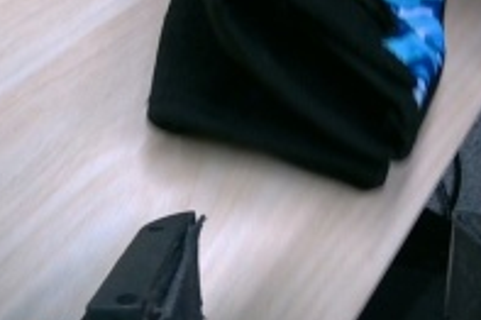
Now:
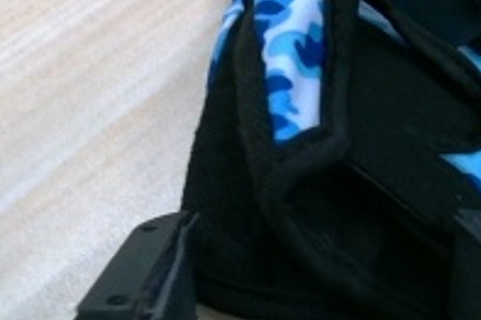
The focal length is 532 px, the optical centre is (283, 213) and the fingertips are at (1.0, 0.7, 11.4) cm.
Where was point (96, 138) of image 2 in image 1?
[91, 33]
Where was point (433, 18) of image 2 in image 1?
out of view
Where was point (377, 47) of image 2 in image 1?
out of view
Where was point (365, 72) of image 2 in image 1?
out of view
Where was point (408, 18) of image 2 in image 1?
out of view
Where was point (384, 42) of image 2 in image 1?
out of view
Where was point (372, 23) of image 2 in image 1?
out of view
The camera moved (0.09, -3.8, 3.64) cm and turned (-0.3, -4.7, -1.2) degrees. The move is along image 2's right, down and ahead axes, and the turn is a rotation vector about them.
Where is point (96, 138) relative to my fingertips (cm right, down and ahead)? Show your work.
Match in image 1: (91, 33)
Lens distortion: small
With the camera's turn undone = (91, 33) rotated by (0.3, 4.7, 1.2) degrees = (142, 31)
Shift in y = 31 - 138 = -107 px
Pixels from centre = 31 - 213 = -182 px
Depth = (focal length · move down - pixels from centre · move ahead) / shift = (532 · (-3.8) - (-182) · 3.64) / (-107) = (-2021.6 - (-662.48)) / (-107) = -1359.12 / (-107) = 12.7 cm
Right of the camera = (x - centre x) · depth / focal length = (96 - 283) · 12.7 / 532 = -4.5 cm
Down from the camera = (y - centre y) · depth / focal length = (138 - 213) · 12.7 / 532 = -1.8 cm
From the fingertips = (right, down, depth) - fingertips = (-4.5, -1.8, 12.7) - (1.0, 0.7, 11.4) = (-5.5, -2.5, 1.3) cm
Would closing now pinch that exact spot? no
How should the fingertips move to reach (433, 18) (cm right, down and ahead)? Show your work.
Match in image 1: out of view, so can't triangulate
Depth ≈ 14.0 cm
Right of the camera = (x - centre x) · depth / focal length = (433 - 283) · 14.0 / 532 = 3.9 cm
Down from the camera = (y - centre y) · depth / focal length = (18 - 213) · 14.0 / 532 = -5.1 cm
From the fingertips = (right, down, depth) - fingertips = (3.9, -5.1, 14.0) - (1.0, 0.7, 11.4) = (2.9, -5.8, 2.6) cm
Would closing now pinch that exact spot? no
